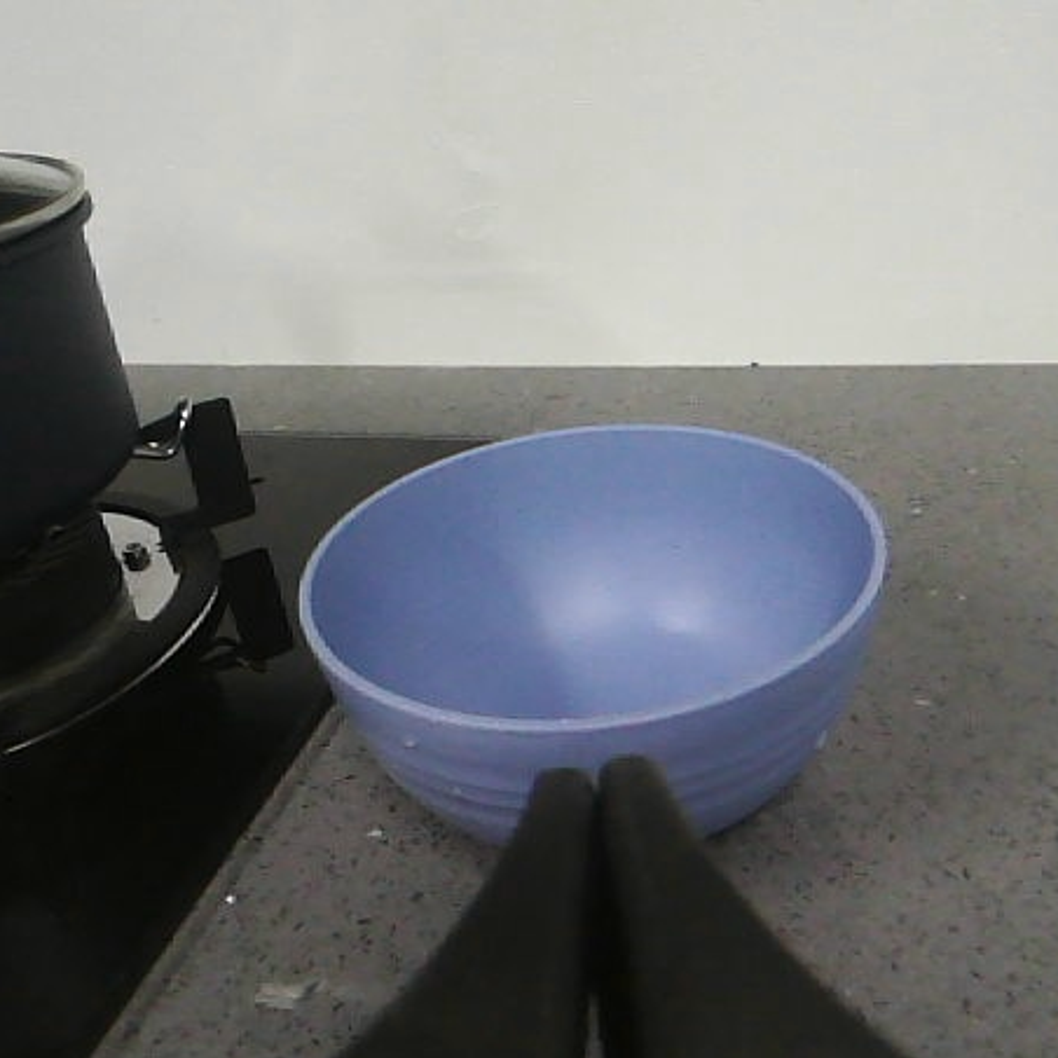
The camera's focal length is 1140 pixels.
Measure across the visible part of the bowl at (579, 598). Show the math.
Actual size: about 12.8 cm
Edges: (309, 644), (875, 619)
Apparent size = sqrt((875 - 309)^2 + (644 - 619)^2) = 567 px
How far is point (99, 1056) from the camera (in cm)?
25.8
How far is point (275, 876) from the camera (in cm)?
30.3
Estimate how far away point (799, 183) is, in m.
0.544
